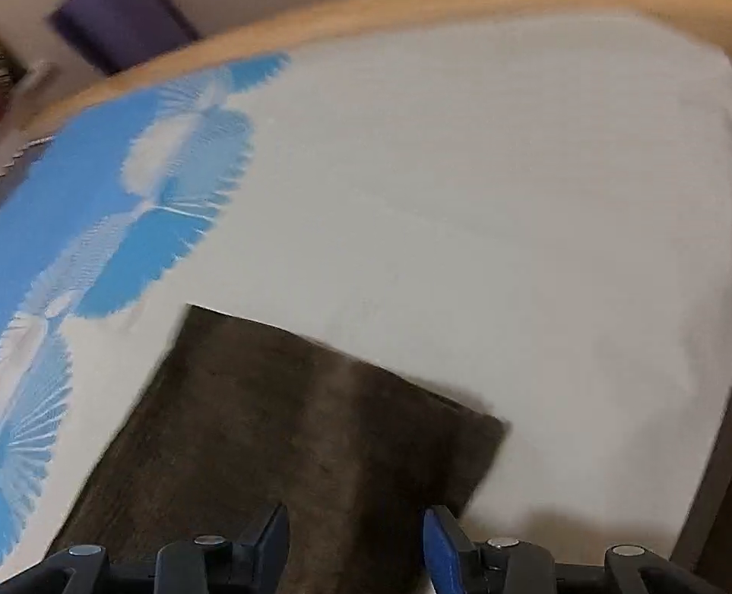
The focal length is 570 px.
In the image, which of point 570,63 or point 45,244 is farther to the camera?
point 45,244

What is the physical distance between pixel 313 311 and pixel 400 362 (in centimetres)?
7.2

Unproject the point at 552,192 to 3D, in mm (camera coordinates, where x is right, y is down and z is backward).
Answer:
(97, -57, -284)

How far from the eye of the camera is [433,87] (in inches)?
15.37

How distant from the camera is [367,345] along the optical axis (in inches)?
11.18

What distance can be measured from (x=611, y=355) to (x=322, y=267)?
0.18 meters

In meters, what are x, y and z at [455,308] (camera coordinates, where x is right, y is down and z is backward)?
(0.043, 0.005, -0.271)

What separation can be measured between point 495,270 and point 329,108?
24.0 centimetres

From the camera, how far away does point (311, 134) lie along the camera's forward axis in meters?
0.43

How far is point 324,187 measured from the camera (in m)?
0.38

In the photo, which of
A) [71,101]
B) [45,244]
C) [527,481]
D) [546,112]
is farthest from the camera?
[71,101]

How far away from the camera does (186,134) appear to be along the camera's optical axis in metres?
0.57

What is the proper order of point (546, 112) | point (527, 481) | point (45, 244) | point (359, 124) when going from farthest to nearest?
point (45, 244) → point (359, 124) → point (546, 112) → point (527, 481)

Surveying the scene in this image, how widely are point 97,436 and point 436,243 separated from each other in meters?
0.27

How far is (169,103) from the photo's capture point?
658mm

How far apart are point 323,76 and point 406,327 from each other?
298 millimetres

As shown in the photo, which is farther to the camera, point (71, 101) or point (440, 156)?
point (71, 101)

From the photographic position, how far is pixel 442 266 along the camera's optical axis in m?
0.29

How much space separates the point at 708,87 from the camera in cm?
27.7

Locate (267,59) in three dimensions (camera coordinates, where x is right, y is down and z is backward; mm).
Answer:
(-102, -253, -557)

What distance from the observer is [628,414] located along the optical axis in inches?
7.88

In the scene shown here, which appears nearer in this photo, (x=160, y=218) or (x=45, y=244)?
(x=160, y=218)

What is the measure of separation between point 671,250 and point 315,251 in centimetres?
20.5
